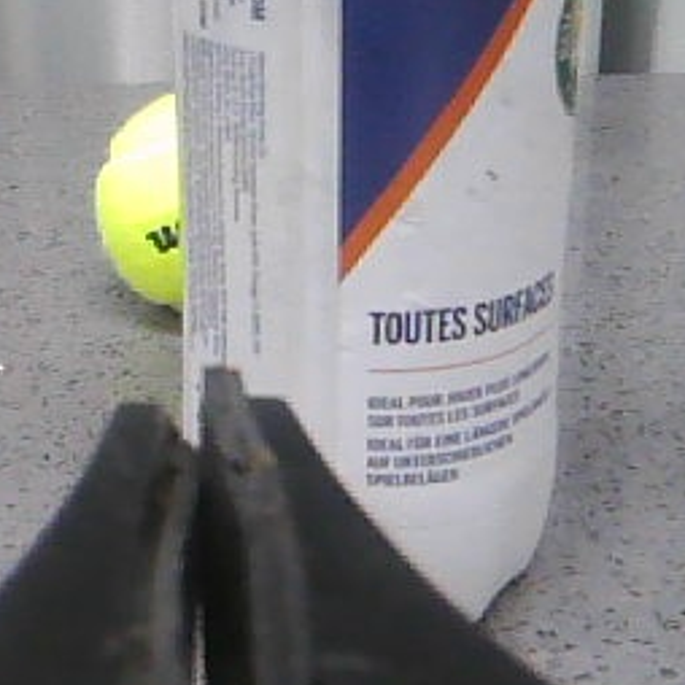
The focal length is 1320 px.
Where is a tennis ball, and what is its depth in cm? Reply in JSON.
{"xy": [138, 206], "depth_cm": 37.2}
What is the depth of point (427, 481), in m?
0.236
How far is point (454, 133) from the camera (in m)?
0.216
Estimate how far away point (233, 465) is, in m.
0.106
